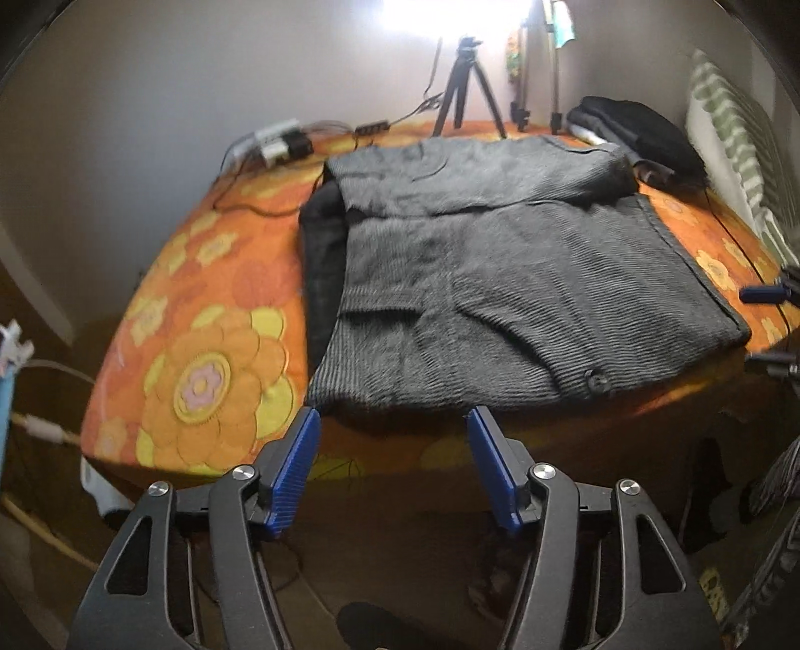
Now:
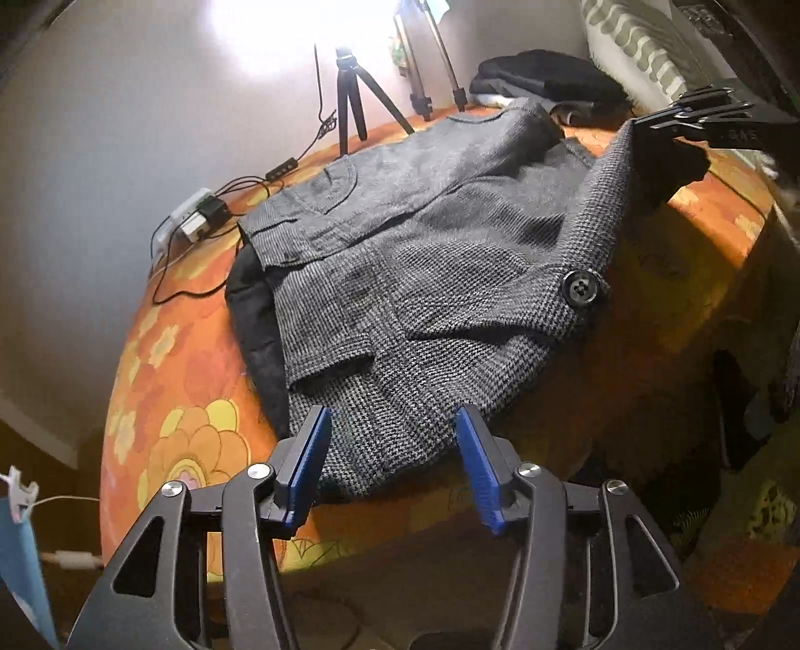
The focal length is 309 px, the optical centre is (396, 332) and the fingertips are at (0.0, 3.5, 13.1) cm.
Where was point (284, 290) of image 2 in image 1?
[361, 231]
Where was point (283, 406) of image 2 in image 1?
[328, 331]
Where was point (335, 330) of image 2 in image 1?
[396, 280]
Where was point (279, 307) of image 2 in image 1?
[351, 243]
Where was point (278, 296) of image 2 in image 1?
[354, 234]
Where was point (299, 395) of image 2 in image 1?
[346, 323]
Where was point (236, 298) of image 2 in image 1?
[310, 226]
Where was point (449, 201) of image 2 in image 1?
[526, 210]
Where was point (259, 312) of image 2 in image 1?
[331, 245]
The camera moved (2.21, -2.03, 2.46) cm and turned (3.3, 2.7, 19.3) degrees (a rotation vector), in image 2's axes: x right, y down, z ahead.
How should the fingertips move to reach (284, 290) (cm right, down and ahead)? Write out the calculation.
In image 1: (361, 231)
Lens distortion: too large to triangulate
Depth ≈ 21.3 cm
Right of the camera ≈ -8.2 cm
Down from the camera ≈ -3.0 cm
Offset = (right, down, depth) - fingertips = (-8.2, -3.0, 21.3) - (0.0, 3.5, 13.1) = (-8.2, -6.5, 8.2) cm
If I closed now, would that point be between the fingertips? no
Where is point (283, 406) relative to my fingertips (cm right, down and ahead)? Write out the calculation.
In image 1: (328, 331)
Lens distortion: too large to triangulate
Depth ≈ 17.5 cm
Right of the camera ≈ -6.8 cm
Down from the camera ≈ 4.5 cm
Offset = (right, down, depth) - fingertips = (-6.8, 4.5, 17.5) - (0.0, 3.5, 13.1) = (-6.8, 1.0, 4.4) cm
If I closed now, would that point be between the fingertips? no
